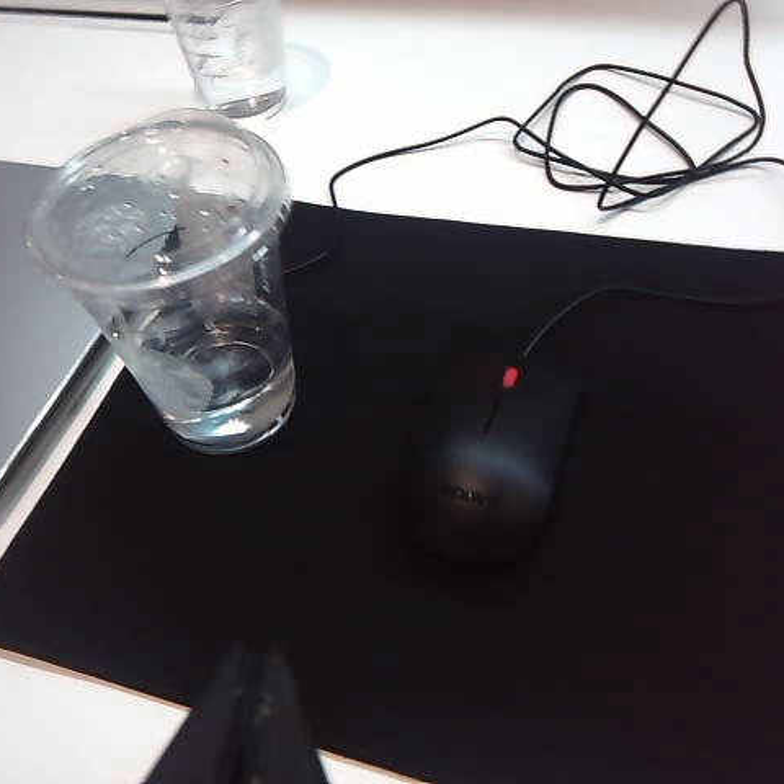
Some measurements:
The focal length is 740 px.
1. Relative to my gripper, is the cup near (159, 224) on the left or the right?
Left
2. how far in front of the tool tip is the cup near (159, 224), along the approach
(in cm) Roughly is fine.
20 cm
